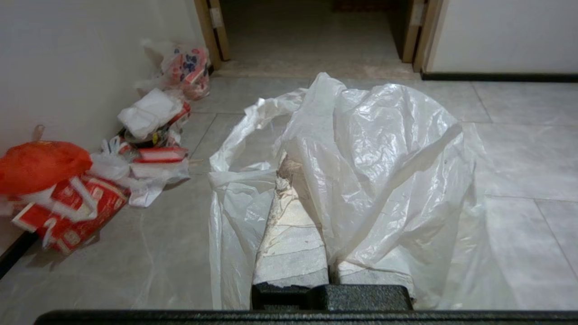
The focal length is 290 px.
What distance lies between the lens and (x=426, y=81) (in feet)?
4.845

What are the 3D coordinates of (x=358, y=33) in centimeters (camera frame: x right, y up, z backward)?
(47.9, 91.1, -204.4)

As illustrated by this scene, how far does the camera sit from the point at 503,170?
1006 millimetres

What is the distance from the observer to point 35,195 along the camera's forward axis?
769 millimetres

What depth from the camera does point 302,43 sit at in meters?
1.990

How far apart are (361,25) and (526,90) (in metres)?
1.204

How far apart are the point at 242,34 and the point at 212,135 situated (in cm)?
124.1

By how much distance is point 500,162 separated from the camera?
3.396ft

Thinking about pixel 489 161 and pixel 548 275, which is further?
pixel 489 161

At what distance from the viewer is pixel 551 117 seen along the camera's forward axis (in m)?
1.208

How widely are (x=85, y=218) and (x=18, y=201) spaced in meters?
0.160

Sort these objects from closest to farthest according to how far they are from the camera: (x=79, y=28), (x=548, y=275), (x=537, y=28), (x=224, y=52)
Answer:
(x=548, y=275) < (x=79, y=28) < (x=537, y=28) < (x=224, y=52)

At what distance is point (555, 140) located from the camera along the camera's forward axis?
1.104 m

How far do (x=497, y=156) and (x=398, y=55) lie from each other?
0.920 meters

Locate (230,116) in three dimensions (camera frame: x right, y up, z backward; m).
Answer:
(-0.284, 0.220, -1.380)

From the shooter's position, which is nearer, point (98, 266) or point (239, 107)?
point (98, 266)

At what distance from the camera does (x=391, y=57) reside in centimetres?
171.8

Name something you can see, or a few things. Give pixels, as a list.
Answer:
- trash bag [383,158]
